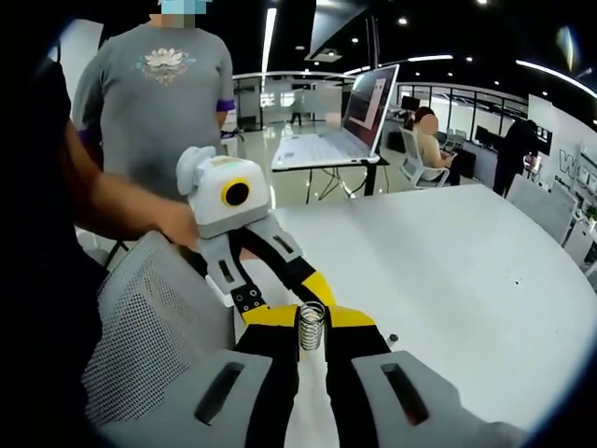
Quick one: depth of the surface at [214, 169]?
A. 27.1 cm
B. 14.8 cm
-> B.
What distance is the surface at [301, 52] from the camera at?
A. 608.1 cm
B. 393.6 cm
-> B.
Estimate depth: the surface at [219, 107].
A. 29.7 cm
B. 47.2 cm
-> B.
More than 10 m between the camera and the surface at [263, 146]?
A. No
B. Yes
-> A.
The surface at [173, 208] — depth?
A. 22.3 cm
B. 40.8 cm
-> A.
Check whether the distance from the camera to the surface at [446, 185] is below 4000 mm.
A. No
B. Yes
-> B.
